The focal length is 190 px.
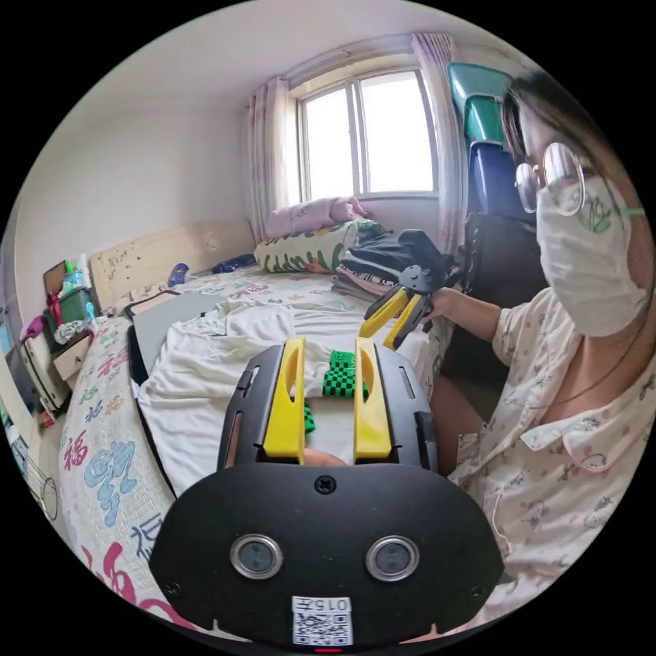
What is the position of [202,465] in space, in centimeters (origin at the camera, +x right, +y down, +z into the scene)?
(-23.7, 23.7, 25.4)

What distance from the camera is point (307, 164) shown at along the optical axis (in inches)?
91.08

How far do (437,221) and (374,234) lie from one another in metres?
0.73

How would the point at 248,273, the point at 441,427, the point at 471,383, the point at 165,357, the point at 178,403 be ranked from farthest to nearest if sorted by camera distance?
the point at 248,273, the point at 471,383, the point at 441,427, the point at 165,357, the point at 178,403

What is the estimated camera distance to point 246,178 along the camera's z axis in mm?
2467

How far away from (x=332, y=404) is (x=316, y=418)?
47 mm

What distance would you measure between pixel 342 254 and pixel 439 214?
43.42 inches

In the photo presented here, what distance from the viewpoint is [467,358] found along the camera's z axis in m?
1.34

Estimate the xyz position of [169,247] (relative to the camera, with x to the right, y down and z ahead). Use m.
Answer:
(-2.413, -1.288, 2.043)

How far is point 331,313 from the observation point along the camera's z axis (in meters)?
0.81

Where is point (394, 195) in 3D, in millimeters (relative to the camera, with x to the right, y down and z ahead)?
(697, -1550, 1746)

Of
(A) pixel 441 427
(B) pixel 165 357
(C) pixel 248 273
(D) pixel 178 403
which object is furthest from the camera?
(C) pixel 248 273

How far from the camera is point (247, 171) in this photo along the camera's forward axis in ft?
7.87

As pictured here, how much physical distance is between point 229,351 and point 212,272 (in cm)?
264.2

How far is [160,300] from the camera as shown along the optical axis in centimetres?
150.1

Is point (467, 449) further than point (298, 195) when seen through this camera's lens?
No

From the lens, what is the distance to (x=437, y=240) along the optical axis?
5.126 feet

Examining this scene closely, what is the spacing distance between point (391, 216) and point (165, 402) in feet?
7.62

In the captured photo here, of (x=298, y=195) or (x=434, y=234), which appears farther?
(x=298, y=195)

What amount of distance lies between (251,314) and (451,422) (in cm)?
100.6

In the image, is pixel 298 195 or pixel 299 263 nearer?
pixel 299 263

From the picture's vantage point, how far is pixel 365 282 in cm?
98.2

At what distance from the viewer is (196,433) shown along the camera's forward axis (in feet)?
1.02
